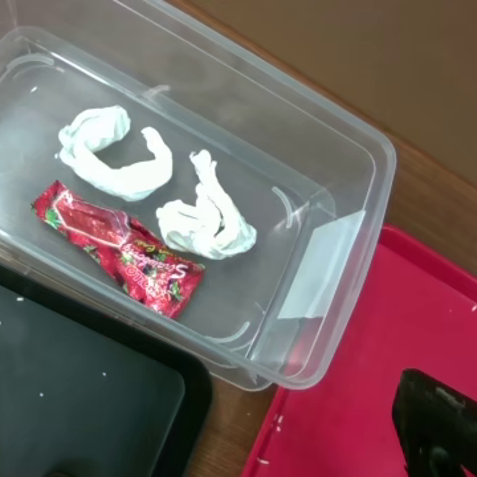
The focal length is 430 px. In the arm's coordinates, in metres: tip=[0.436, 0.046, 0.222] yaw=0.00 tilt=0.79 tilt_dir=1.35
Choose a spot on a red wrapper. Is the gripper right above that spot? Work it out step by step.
Red wrapper: pixel (157, 277)
Spot straight below the gripper: (114, 381)
Gap right in the picture ≈ 0.025 m
Gap up in the picture ≈ 0.074 m
Picture right, in the arm's axes = (cos(yaw), sin(yaw)) = (cos(0.00), sin(0.00)) = (1.000, 0.000)
Picture up, in the arm's axes = (-sin(yaw), cos(yaw)) = (0.000, 1.000)
Move = gap right · picture right + gap up · picture up = 0.025 · (1.000, 0.000) + 0.074 · (0.000, 1.000) = (0.025, 0.074) m
New position = tip + move = (0.436, 0.046) + (0.025, 0.074) = (0.461, 0.120) m
Distance to move = √(0.025² + 0.074²) = 0.078 m
Lined up (within 0.02 m)? 0.078 ≥ 0.02, so no
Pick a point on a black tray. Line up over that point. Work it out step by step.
Black tray: pixel (113, 423)
Spot straight below the gripper: (114, 381)
Gap right in the picture ≈ 0.001 m
Gap up in the picture ≈ -0.028 m
Picture right, in the arm's axes = (cos(yaw), sin(yaw)) = (cos(0.00), sin(0.00)) = (1.000, 0.000)
Picture up, in the arm's axes = (-sin(yaw), cos(yaw)) = (0.000, 1.000)
Move = gap right · picture right + gap up · picture up = 0.001 · (1.000, 0.000) + (-0.028) · (0.000, 1.000) = (0.001, -0.028) m
New position = tip + move = (0.436, 0.046) + (0.001, -0.028) = (0.437, 0.018) m
Distance to move = √(0.001² + (-0.028)²) = 0.028 m
Already lined up (within 0.02 m)? 0.028 ≥ 0.02, so no
